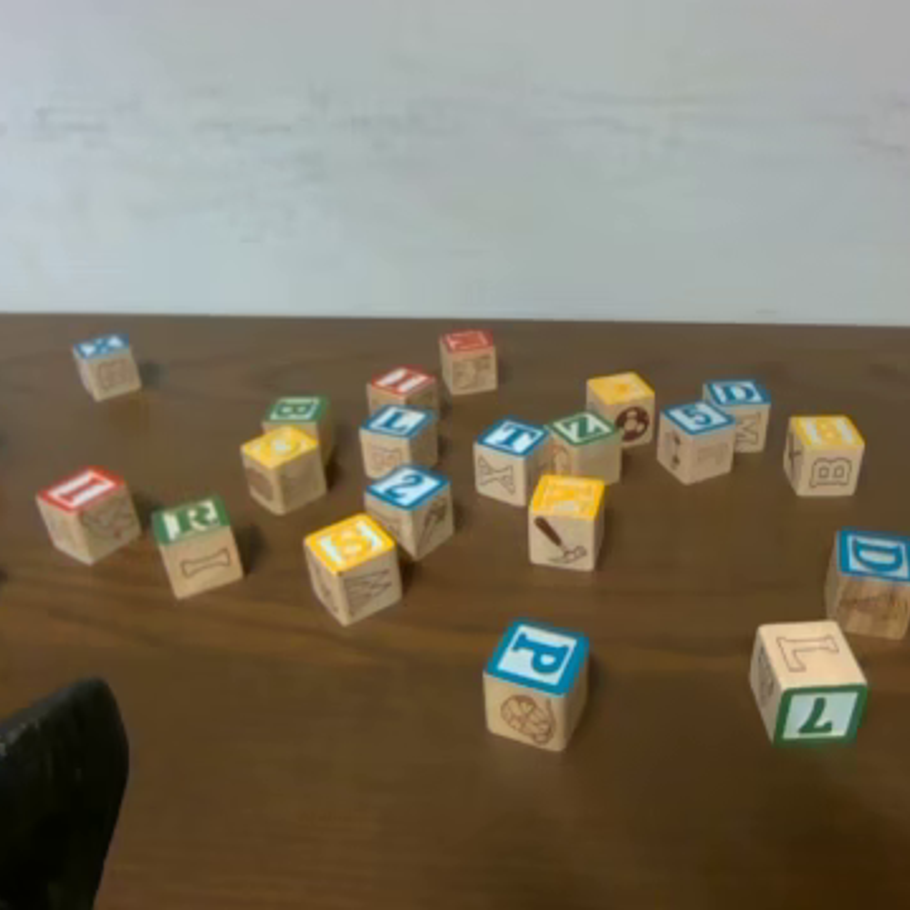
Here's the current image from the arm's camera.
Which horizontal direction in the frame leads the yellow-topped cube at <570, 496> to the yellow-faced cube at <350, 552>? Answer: left
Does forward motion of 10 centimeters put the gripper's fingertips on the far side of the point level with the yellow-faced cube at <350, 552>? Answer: no
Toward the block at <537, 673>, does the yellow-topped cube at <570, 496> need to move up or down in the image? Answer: down
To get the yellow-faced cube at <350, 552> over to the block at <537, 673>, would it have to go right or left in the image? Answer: right
